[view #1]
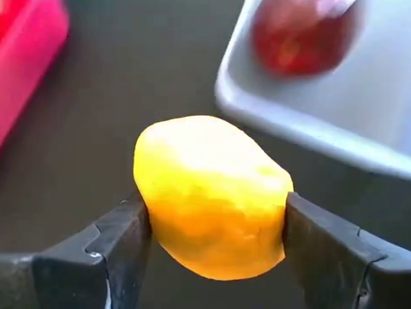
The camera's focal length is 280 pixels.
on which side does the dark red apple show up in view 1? right
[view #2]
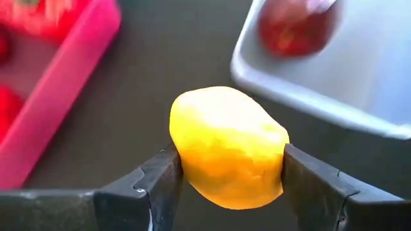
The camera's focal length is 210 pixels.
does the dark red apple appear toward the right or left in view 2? right
